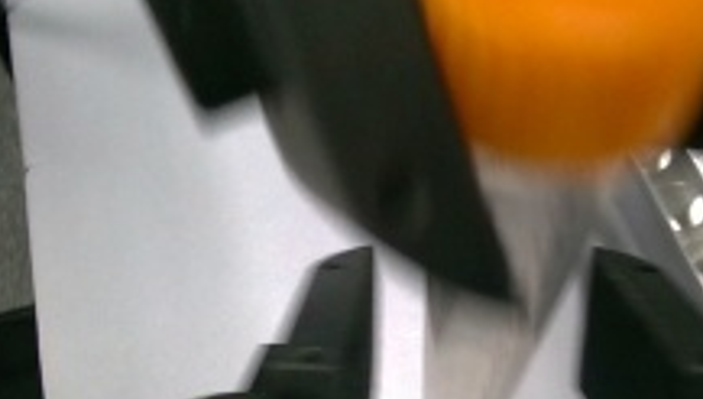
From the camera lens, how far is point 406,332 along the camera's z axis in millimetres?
215

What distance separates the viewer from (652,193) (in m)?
0.21

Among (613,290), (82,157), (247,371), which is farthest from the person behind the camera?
(82,157)

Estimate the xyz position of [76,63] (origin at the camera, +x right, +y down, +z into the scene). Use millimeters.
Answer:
(-104, -51, 281)

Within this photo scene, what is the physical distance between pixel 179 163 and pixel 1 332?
249 millimetres

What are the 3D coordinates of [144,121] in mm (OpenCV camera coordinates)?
(-74, -28, 265)

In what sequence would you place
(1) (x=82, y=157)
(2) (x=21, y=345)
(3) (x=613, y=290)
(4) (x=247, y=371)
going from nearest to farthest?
(3) (x=613, y=290) → (4) (x=247, y=371) → (1) (x=82, y=157) → (2) (x=21, y=345)

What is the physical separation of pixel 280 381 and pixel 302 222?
163mm

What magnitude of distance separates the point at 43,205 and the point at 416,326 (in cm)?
13.7

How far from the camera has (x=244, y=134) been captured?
0.839ft

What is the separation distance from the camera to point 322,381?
0.239 feet

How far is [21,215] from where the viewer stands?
3.452 ft

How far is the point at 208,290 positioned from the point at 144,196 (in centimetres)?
4.4

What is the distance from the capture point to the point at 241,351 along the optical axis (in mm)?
219

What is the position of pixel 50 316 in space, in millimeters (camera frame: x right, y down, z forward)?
(-97, 38, 234)

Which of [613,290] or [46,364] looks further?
[46,364]

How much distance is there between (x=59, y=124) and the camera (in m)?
0.27

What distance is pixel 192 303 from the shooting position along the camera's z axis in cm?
23.0

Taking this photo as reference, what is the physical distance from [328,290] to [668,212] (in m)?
0.15

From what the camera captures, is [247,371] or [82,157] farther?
[82,157]

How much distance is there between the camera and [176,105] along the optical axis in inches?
10.48

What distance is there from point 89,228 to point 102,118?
45mm

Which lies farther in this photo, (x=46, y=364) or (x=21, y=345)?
(x=21, y=345)
